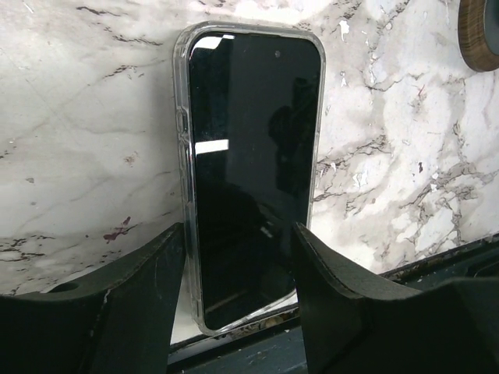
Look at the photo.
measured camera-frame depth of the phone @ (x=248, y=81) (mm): 128
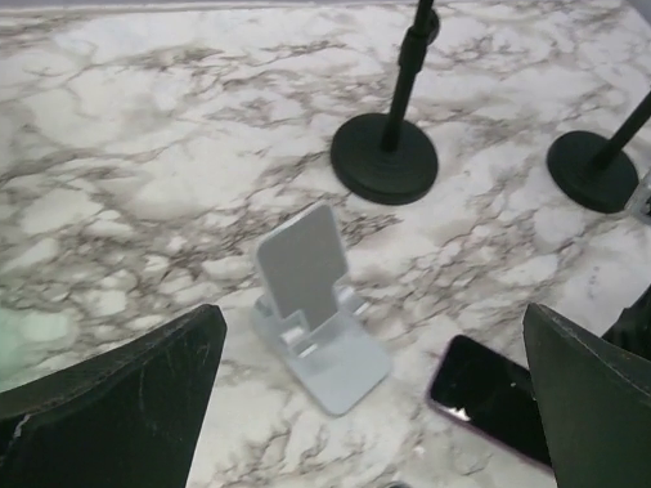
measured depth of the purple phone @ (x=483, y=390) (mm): 410
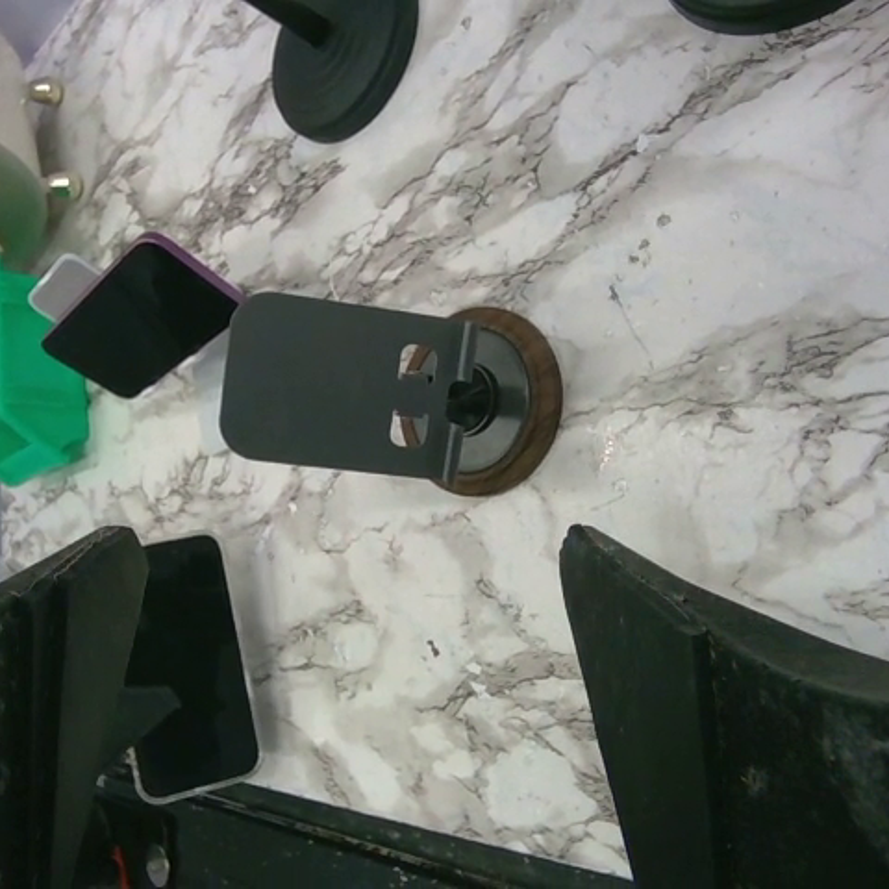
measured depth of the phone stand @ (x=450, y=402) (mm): 310
